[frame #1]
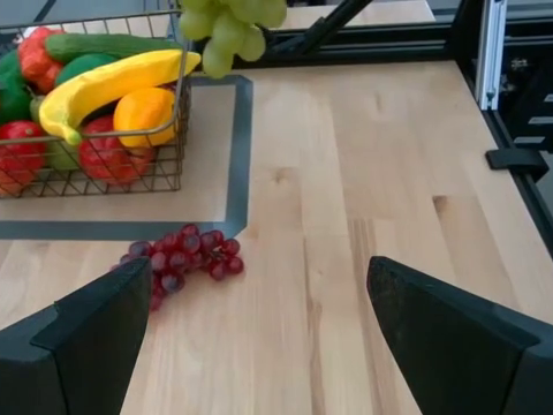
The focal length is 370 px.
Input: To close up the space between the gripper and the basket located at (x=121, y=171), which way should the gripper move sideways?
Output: left
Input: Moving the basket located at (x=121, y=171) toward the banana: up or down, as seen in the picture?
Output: up
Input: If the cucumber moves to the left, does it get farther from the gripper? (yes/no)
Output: yes
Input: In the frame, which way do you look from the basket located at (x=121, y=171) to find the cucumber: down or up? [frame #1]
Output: up
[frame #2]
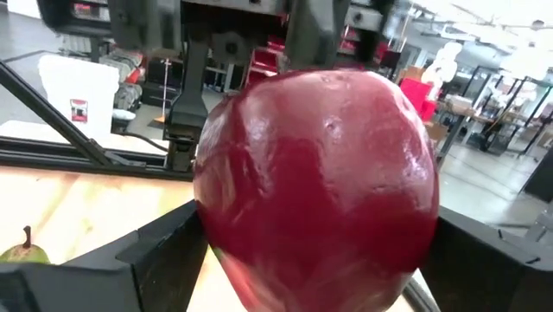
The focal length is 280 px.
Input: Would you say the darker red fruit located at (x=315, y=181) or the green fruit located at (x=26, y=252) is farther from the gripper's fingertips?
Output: the green fruit
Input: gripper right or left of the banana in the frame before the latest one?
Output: right
